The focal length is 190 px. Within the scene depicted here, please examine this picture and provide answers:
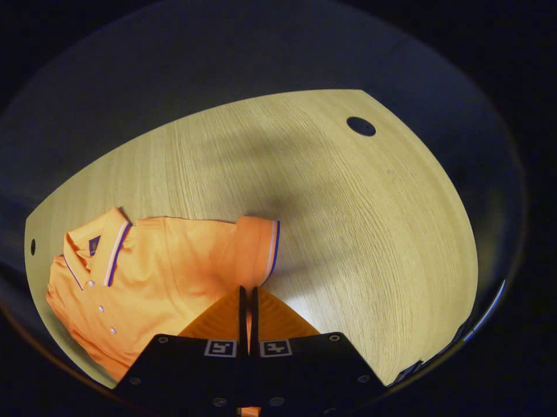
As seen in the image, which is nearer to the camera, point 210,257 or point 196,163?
point 210,257

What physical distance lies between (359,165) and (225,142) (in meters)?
0.191

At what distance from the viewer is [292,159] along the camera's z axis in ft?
0.771

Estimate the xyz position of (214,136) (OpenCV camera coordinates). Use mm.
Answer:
(-92, -124, 250)

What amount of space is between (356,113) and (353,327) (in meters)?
0.376

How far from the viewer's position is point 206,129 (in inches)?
10.14

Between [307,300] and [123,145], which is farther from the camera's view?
[123,145]

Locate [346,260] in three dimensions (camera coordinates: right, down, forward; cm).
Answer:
(7.4, 6.1, 18.5)

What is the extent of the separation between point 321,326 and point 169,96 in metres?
0.416

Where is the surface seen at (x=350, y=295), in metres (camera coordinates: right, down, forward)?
(0.081, 0.102, 0.169)

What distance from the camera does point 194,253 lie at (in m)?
0.182

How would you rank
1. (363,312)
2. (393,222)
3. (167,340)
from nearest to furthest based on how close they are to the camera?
(167,340), (363,312), (393,222)

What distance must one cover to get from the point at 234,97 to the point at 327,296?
1.231 feet

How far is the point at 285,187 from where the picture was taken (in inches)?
8.56

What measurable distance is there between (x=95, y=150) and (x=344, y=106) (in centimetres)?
50.6

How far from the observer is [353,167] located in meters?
0.235

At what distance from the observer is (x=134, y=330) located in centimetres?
12.5

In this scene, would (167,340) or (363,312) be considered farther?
(363,312)

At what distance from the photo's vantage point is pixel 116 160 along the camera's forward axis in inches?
9.21

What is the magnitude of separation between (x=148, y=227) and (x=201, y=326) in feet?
0.552

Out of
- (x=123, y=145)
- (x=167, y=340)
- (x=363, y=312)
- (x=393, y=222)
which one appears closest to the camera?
(x=167, y=340)

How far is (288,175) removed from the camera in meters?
0.225

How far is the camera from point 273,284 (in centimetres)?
17.2
